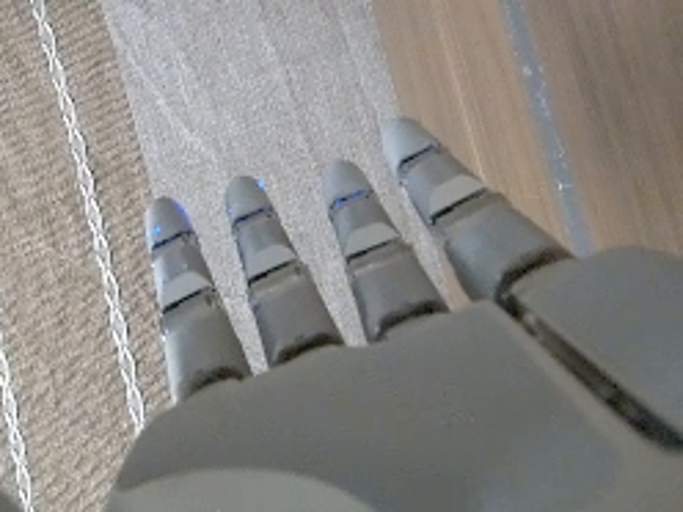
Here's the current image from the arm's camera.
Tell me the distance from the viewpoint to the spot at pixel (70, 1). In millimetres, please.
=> Around 492 mm.
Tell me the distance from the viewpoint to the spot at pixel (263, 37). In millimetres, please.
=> Around 510 mm.
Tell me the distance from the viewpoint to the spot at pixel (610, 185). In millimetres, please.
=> Around 230 mm.
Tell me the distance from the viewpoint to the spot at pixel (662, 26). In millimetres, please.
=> Around 178 mm.
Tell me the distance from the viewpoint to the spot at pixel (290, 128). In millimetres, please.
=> Around 513 mm.
